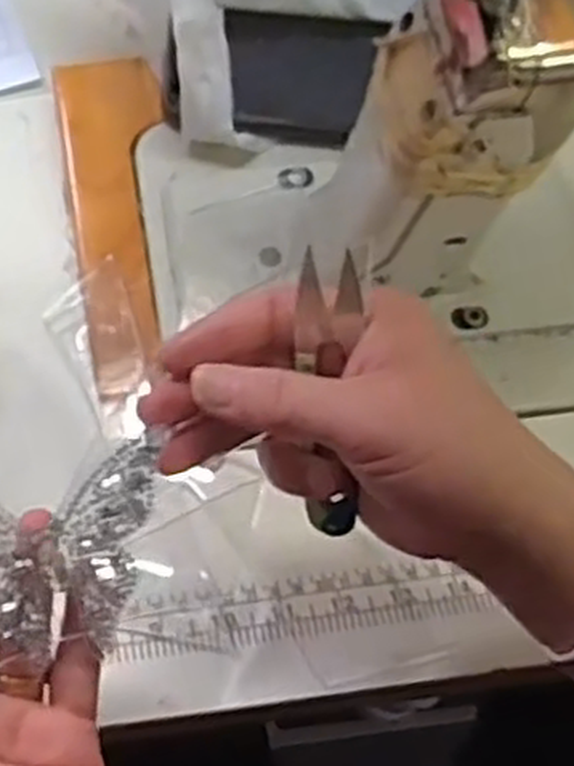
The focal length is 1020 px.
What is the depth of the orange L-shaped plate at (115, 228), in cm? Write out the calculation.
Edge pixels: (109, 59), (147, 361)
Real span ≈ 15.4 cm
Span in pixels = √((147 − 109)² + (361 − 59)²) = 304 px
Distance from the camera = focal length × real span ÷ span in pixels = 1020 × 15.4 ÷ 304 = 51.7 cm
